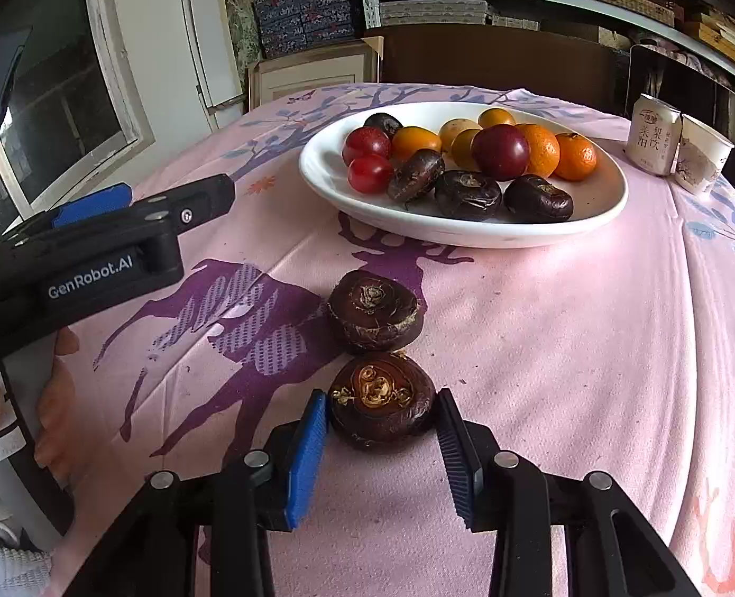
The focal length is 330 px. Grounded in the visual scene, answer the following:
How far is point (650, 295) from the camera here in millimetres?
140

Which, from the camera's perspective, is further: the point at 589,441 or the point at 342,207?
the point at 342,207

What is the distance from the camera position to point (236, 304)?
0.181m

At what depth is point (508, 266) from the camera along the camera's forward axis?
17.2 centimetres

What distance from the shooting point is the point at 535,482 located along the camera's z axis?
0.197ft

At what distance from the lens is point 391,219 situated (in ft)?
0.516

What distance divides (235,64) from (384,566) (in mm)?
1703

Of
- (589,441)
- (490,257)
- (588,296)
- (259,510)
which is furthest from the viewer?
(490,257)

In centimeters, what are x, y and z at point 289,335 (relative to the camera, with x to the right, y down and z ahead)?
(-4.0, 1.8, 16.2)

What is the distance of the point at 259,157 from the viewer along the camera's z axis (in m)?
0.344

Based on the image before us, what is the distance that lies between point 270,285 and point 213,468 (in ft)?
0.357

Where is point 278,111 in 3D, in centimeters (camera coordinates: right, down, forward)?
(-16.2, -33.6, 50.2)

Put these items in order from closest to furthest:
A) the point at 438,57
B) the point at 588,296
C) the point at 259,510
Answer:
the point at 259,510, the point at 588,296, the point at 438,57

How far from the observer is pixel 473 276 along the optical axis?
171mm

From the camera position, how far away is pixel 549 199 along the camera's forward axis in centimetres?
16.6

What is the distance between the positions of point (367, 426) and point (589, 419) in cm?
9.2

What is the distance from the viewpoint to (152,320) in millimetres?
186

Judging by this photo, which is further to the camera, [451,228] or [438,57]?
[438,57]

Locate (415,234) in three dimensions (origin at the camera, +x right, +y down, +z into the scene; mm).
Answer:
(25, -33, 167)

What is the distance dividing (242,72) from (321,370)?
5.345 feet

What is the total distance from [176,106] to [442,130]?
4.350 feet

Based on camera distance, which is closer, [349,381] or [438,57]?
[349,381]

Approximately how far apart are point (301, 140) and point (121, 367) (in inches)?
12.38
